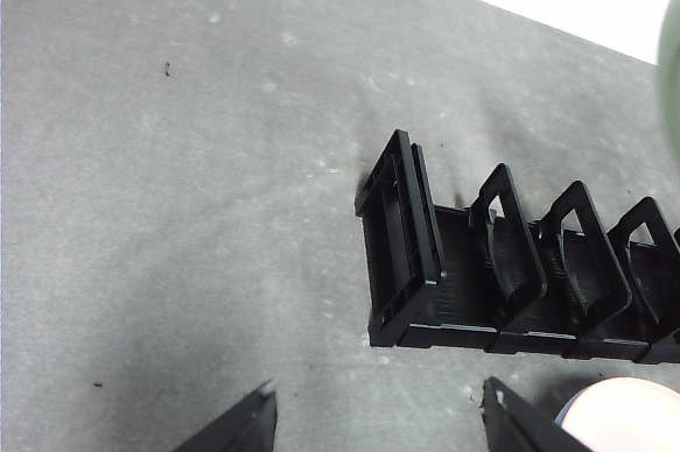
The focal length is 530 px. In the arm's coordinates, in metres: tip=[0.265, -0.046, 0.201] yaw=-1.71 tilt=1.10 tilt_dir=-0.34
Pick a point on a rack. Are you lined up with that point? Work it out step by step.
Rack: at (402, 256)
Going straight down, the gripper lands: below the image
Offset right in the image ≈ 0.060 m
Offset up in the image ≈ 0.166 m
Image right, in the arm's axes = (cos(yaw), sin(yaw)) = (cos(-1.71), sin(-1.71)) = (-0.139, -0.990)
Image up, in the arm's axes = (-sin(yaw), cos(yaw)) = (0.990, -0.139)
Move = offset right × image right + offset up × image up = 0.060 × (-0.139, -0.990) + 0.166 × (0.990, -0.139) = (0.156, -0.082) m
New position = tip + move = (0.265, -0.046) + (0.156, -0.082) = (0.421, -0.128) m
Length of the move = √(0.156² + (-0.082)²) = 0.176 m
Lined up (within 0.02 m)? 0.176 ≥ 0.02, so no
